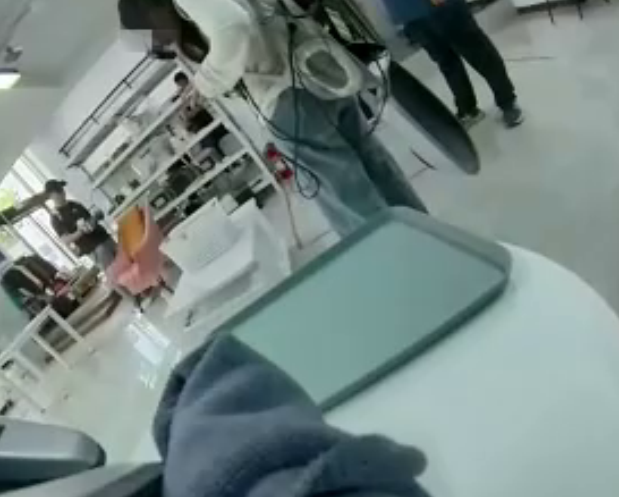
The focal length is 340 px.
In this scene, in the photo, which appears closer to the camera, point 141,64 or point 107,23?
point 107,23

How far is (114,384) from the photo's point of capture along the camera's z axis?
2.189 meters

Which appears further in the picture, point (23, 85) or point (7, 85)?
point (23, 85)

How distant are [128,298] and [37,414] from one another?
156.8 cm

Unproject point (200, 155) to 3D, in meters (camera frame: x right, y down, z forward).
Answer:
(-1.092, -1.004, 3.466)

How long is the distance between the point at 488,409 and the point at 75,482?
0.238 m

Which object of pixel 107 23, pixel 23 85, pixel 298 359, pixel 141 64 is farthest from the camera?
pixel 141 64

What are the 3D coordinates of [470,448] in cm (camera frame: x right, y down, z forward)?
(10.8, 11.8, 19.9)

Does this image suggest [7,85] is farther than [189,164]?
No

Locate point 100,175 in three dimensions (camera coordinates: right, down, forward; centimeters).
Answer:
(-227.0, -89.4, 335.7)

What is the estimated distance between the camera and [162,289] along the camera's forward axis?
3.141 m

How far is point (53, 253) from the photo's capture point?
3409 millimetres

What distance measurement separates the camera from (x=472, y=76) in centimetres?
255.4

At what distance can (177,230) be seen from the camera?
1.590 metres

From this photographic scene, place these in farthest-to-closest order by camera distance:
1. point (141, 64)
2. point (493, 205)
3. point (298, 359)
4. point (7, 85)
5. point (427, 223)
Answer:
point (141, 64) > point (7, 85) > point (493, 205) > point (427, 223) > point (298, 359)

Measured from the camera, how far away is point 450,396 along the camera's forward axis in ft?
0.780

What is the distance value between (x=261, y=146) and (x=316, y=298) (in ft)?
11.138

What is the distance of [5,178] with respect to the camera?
10.503 feet

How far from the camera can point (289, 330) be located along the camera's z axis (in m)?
0.411

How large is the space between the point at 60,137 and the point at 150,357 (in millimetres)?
3279

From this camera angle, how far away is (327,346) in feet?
1.155

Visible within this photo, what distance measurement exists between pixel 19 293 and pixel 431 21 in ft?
15.286

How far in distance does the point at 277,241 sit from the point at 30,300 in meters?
3.310
